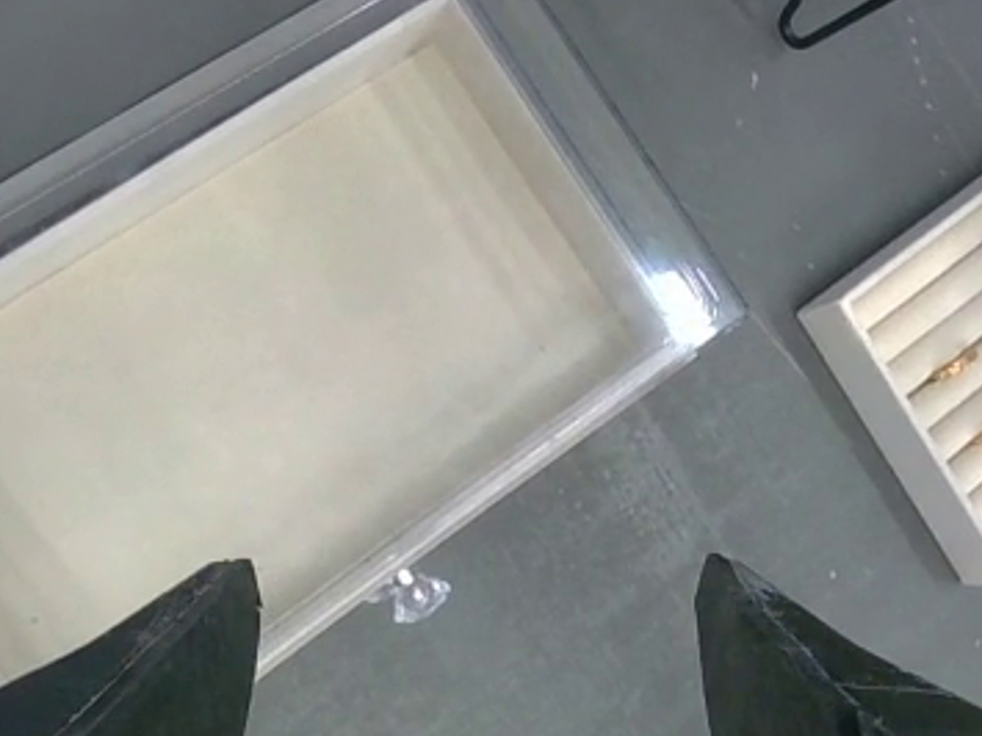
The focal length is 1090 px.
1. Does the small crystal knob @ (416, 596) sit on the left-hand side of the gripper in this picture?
yes
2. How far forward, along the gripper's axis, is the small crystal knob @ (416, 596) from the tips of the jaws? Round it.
approximately 10 cm
